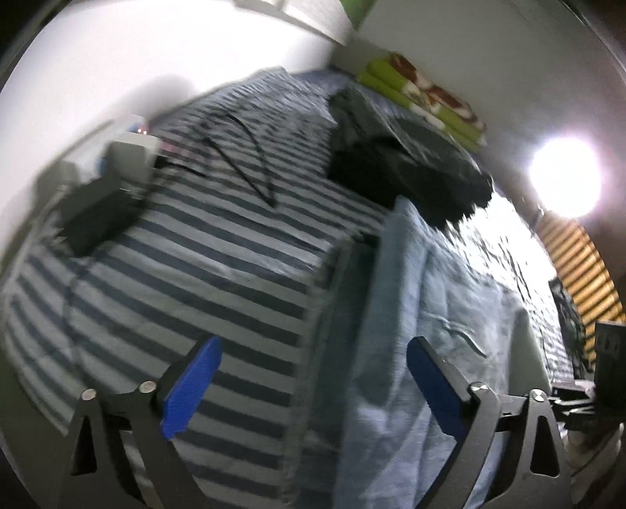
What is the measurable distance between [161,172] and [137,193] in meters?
0.045

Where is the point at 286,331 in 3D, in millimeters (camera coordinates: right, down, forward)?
(-21, 49, 189)

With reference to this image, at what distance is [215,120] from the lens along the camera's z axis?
1.088ft

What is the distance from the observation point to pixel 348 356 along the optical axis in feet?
0.609

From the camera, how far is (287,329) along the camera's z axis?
0.190 metres

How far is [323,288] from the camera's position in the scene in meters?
0.224

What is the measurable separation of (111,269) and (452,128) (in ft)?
5.659

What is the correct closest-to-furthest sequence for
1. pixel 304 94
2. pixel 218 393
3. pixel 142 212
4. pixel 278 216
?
pixel 218 393 < pixel 142 212 < pixel 278 216 < pixel 304 94

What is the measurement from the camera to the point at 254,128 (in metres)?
0.355

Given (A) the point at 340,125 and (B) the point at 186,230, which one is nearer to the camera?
(B) the point at 186,230

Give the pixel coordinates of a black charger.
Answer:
(97, 215)

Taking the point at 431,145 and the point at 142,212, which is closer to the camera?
the point at 142,212

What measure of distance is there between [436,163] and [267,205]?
0.780 ft

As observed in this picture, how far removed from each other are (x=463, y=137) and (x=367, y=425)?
1.712 meters

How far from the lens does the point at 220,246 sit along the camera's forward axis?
210mm

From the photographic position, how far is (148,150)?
0.612 ft

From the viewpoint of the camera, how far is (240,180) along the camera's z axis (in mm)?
269

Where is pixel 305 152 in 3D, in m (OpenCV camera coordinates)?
(-0.011, -0.185, 0.359)
